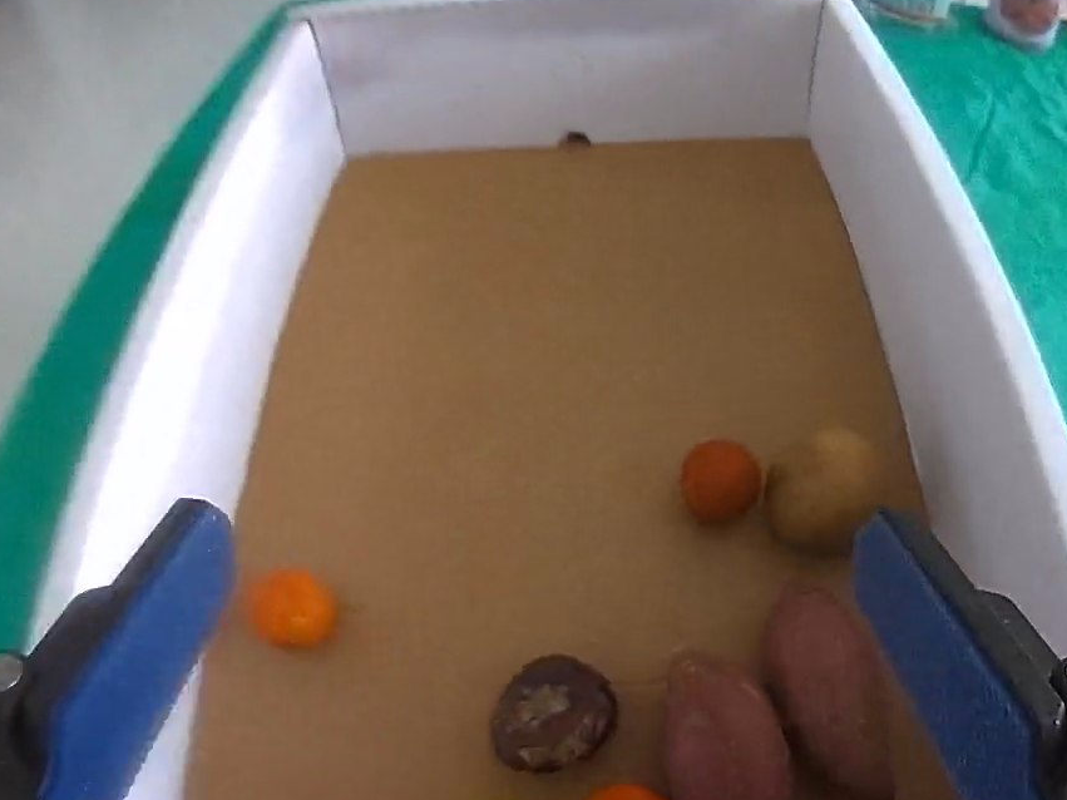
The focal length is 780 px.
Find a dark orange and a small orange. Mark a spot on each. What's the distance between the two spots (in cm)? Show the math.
Dark orange: at (722, 483), depth ≈ 27.8 cm
Small orange: at (294, 608), depth ≈ 25.8 cm
Offset across the image ≈ 16.5 cm
Depth offset = 27.8 − 25.8 = 2.0 cm
Distance = √(offset across the image² + depth offset²) = √(16.5² + 2.0²) = 16.6 cm
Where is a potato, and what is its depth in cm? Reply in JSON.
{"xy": [823, 485], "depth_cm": 25.9}
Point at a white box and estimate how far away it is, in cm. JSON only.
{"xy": [964, 238], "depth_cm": 25.2}
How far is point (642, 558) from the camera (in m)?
0.280
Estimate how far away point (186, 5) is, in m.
2.042
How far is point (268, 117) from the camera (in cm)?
34.5
